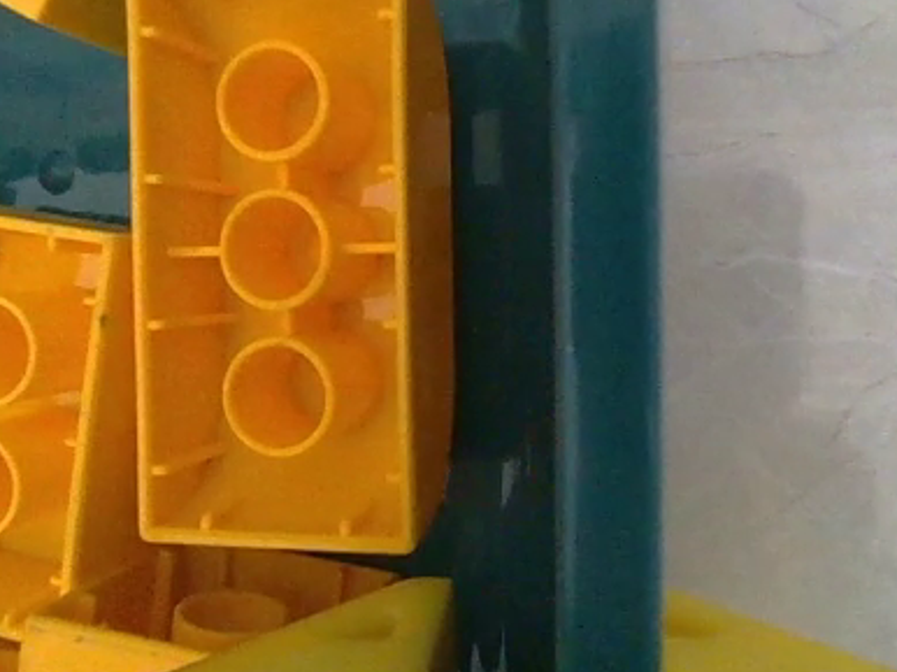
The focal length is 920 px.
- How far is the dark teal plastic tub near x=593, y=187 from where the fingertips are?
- ~5.8 cm
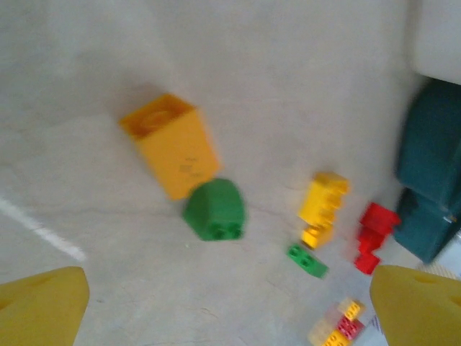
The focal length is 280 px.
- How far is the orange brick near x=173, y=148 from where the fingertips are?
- ~6.4 cm
